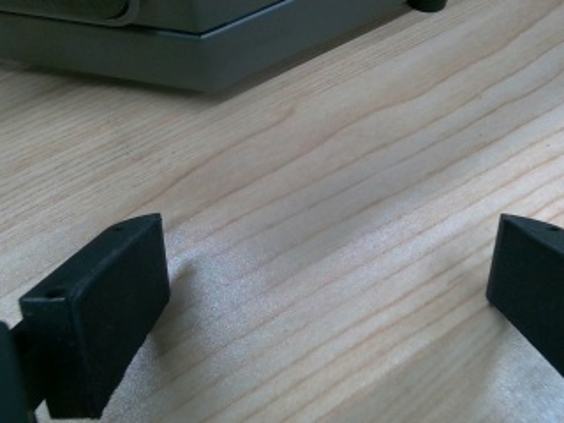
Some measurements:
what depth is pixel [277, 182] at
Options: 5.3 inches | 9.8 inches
5.3 inches
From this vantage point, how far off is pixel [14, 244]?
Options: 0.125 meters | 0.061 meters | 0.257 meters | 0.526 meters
0.125 meters
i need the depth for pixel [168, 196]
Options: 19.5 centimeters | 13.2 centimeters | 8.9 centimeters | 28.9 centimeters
13.2 centimeters
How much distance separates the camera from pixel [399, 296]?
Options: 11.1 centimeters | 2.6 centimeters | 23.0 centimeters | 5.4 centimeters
11.1 centimeters
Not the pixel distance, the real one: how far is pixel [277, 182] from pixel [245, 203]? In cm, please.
1.4 centimeters
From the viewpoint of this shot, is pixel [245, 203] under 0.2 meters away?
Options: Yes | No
Yes
